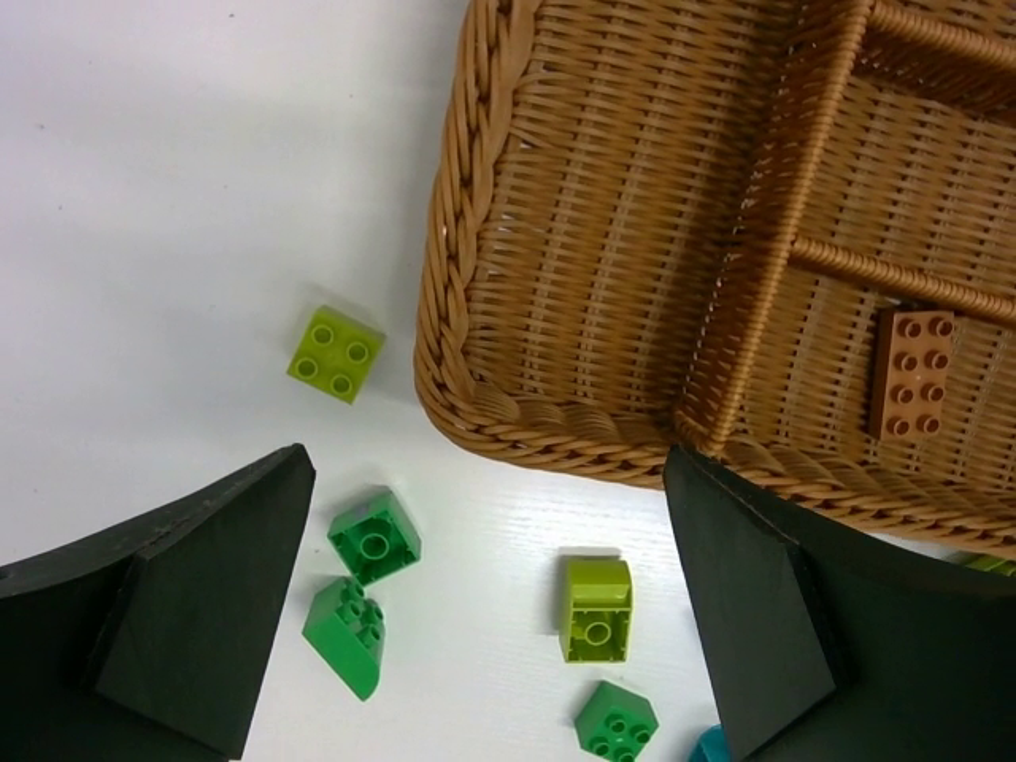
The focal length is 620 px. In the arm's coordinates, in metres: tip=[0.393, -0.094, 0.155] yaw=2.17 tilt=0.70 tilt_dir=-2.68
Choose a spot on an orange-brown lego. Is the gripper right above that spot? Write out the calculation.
Orange-brown lego: at (915, 340)
Where the gripper would land: (466, 387)
Offset right in the image ≈ 0.212 m
Offset up in the image ≈ 0.010 m
Image right, in the arm's axes = (cos(yaw), sin(yaw)) = (cos(2.17), sin(2.17)) = (-0.564, 0.826)
Image up, in the arm's axes = (-sin(yaw), cos(yaw)) = (-0.826, -0.564)
Move = offset right × image right + offset up × image up = 0.212 × (-0.564, 0.826) + 0.010 × (-0.826, -0.564) = (-0.128, 0.169) m
New position = tip + move = (0.393, -0.094) + (-0.128, 0.169) = (0.265, 0.075) m
Length of the move = √((-0.128)² + 0.169²) = 0.212 m
Lined up (within 0.02 m)? 0.212 ≥ 0.02, so no
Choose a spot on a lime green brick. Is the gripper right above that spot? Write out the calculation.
Lime green brick: at (337, 353)
Where the gripper would land: (466, 387)
Offset right in the image ≈ -0.054 m
Offset up in the image ≈ 0.009 m
Image right, in the arm's axes = (cos(yaw), sin(yaw)) = (cos(2.17), sin(2.17)) = (-0.564, 0.826)
Image up, in the arm's axes = (-sin(yaw), cos(yaw)) = (-0.826, -0.564)
Move = offset right × image right + offset up × image up = -0.054 × (-0.564, 0.826) + 0.009 × (-0.826, -0.564) = (0.023, -0.050) m
New position = tip + move = (0.393, -0.094) + (0.023, -0.050) = (0.416, -0.144) m
Length of the move = √(0.023² + (-0.050)²) = 0.055 m
Lined up (within 0.02 m)? 0.055 ≥ 0.02, so no
